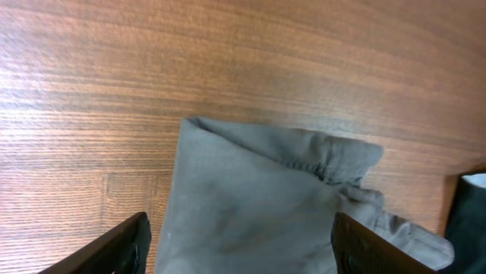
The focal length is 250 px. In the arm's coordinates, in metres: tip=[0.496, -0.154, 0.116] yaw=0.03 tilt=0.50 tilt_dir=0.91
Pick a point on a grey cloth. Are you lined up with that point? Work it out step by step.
Grey cloth: at (266, 180)
Spot straight below the gripper: (195, 166)
Gap right in the picture ~ 0.065 m
Gap up in the picture ~ -0.015 m
Picture right, in the arm's axes = (cos(yaw), sin(yaw)) = (cos(0.03), sin(0.03)) = (1.000, 0.030)
Picture up, in the arm's axes = (-sin(yaw), cos(yaw)) = (-0.030, 1.000)
Move = gap right * picture right + gap up * picture up = 0.065 * (1.000, 0.030) + (-0.015) * (-0.030, 1.000) = (0.065, -0.013) m
Target = tip + move = (0.496, -0.154) + (0.065, -0.013) = (0.561, -0.167) m
Distance to move = sqrt(0.065**2 + (-0.013)**2) = 0.066 m
Lined up (within 0.02 m)? 0.066 >= 0.02, so no
